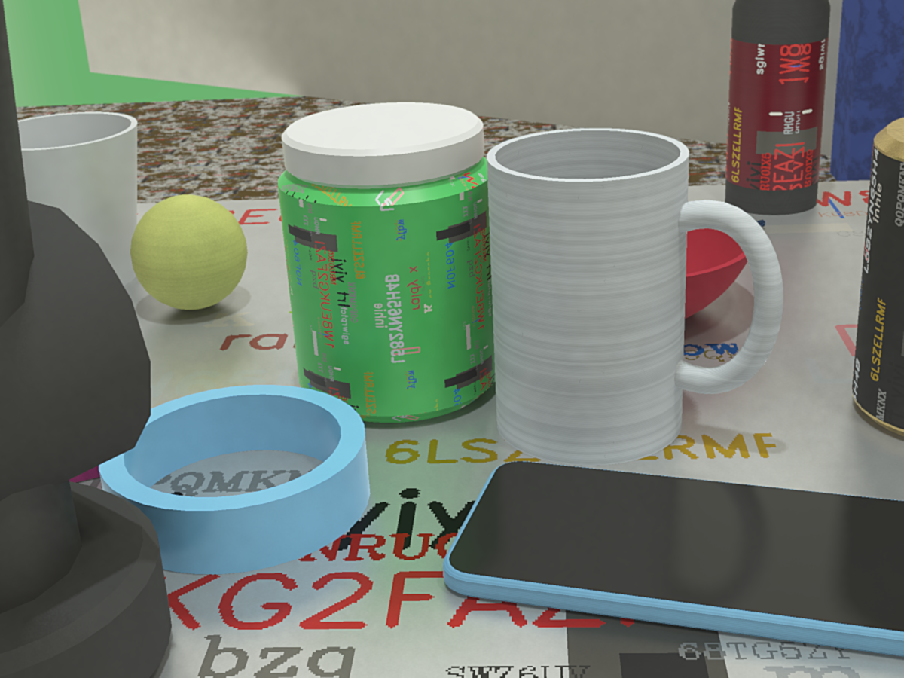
the ball located at x=188, y=251 to the surface at x=450, y=424 dist	173 mm
the surface at x=649, y=663 to the jar located at x=389, y=258 straight line	183 mm
closer to viewer the jar located at x=389, y=258 vs the surface at x=65, y=456	the surface at x=65, y=456
